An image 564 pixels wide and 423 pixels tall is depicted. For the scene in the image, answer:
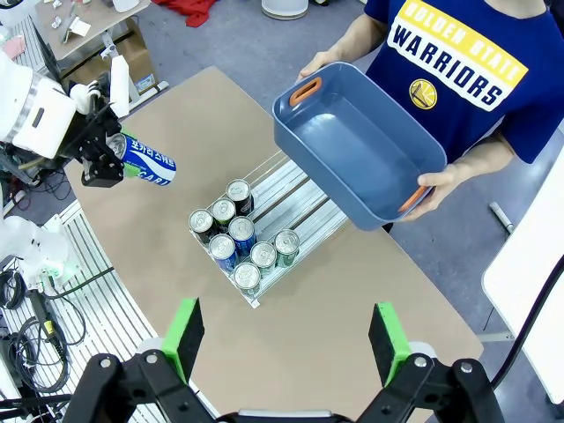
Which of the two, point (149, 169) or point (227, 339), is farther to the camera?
point (227, 339)

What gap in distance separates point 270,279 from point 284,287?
0.118ft

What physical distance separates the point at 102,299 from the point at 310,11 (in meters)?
2.671

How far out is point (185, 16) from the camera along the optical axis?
2.280 metres

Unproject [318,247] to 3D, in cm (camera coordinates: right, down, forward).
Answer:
(9.2, 6.2, 76.2)

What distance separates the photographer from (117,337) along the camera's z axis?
2.596 feet

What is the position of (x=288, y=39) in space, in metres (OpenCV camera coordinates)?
(0.063, -1.414, 2.184)

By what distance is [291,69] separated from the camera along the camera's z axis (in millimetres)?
2081

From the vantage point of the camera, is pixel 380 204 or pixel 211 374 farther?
pixel 211 374

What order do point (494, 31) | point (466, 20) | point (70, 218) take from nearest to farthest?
point (494, 31) → point (466, 20) → point (70, 218)

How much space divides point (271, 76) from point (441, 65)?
5.714ft

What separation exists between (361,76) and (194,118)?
527 mm

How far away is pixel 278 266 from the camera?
74.2cm

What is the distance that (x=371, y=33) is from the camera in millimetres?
648

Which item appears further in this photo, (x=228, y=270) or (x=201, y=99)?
(x=201, y=99)

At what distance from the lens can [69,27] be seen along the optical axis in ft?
3.791

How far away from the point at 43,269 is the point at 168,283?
0.448 meters

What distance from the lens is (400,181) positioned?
58.8 centimetres

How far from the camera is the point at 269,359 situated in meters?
0.672

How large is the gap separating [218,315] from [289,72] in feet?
6.154

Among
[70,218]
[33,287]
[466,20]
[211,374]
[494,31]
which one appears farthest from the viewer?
[70,218]

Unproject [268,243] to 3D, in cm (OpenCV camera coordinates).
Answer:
(-2.4, 4.3, 61.7)

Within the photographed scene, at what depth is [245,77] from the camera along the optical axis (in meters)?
2.036
